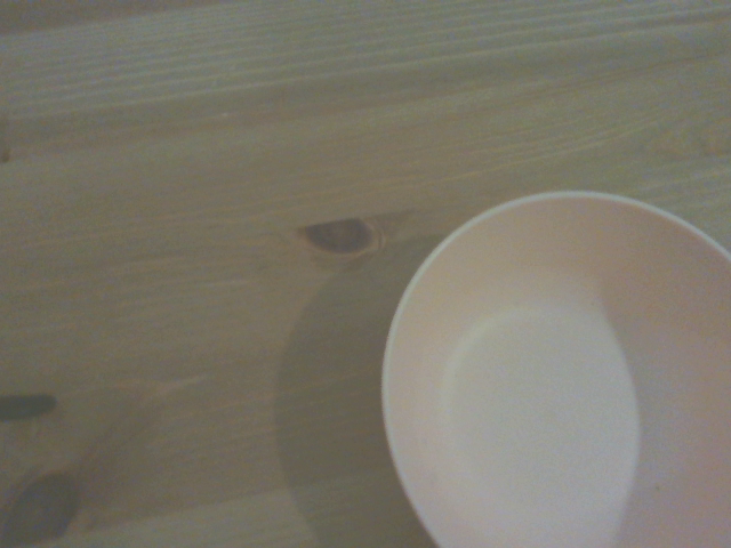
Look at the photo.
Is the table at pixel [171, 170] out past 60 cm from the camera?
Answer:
No
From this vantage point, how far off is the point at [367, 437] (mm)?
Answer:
245 mm
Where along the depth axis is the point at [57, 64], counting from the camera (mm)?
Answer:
286 mm
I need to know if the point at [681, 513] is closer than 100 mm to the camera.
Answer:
No
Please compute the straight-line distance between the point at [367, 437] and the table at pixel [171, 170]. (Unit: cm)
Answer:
12.9 cm
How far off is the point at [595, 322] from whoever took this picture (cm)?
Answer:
25.5 cm
